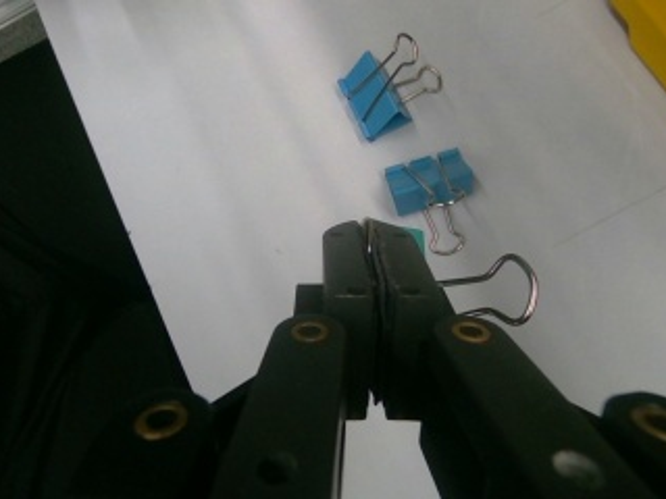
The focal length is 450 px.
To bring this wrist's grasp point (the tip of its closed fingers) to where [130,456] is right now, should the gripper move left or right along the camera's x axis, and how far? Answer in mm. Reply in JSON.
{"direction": "left", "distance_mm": 31}

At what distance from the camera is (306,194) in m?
0.261

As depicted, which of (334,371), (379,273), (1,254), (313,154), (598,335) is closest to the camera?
(334,371)

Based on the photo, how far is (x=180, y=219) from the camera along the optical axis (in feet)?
0.877

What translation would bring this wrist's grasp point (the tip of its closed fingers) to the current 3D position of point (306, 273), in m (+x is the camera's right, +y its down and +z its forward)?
(-0.022, 0.007, 0.140)

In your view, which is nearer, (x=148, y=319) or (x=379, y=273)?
(x=379, y=273)

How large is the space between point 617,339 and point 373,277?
0.626ft

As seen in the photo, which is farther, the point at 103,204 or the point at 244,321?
the point at 103,204

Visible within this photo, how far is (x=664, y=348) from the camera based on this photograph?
0.222m

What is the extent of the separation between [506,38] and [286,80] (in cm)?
13.2

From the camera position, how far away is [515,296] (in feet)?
0.777

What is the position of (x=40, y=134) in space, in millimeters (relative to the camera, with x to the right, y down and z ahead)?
(-241, -95, 367)

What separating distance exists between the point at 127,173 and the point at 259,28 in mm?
124

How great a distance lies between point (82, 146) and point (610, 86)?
0.377 metres

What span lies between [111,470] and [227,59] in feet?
0.917

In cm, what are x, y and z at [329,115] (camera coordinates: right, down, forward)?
(-0.2, -8.0, 26.9)

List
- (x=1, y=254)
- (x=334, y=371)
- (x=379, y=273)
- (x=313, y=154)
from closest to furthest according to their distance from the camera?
1. (x=334, y=371)
2. (x=379, y=273)
3. (x=313, y=154)
4. (x=1, y=254)

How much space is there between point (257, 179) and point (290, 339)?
0.672ft

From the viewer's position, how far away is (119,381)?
0.342m

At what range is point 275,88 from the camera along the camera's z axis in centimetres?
27.6

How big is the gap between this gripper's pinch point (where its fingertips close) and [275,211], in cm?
15.7

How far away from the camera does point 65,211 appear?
0.361 metres

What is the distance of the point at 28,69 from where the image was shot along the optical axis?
0.388 m

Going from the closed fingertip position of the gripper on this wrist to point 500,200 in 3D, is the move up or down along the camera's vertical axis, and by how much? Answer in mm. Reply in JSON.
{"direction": "up", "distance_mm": 33}

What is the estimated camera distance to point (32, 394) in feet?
1.067

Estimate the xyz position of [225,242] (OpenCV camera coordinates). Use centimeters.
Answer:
(-6.2, -0.4, 26.1)

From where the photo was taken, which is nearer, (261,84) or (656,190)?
(656,190)
